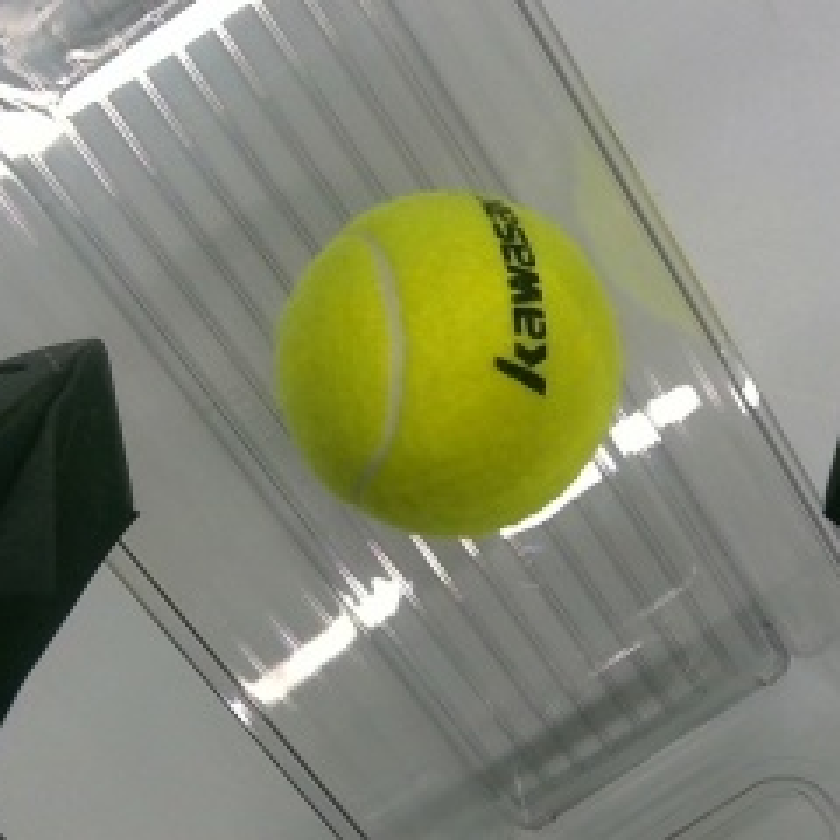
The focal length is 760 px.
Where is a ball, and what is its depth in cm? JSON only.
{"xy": [449, 362], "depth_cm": 11.9}
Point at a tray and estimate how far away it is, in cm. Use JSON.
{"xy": [677, 698], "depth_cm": 21.2}
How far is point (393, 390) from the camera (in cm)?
12.1
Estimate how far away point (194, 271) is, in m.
0.179
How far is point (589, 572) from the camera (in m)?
0.202
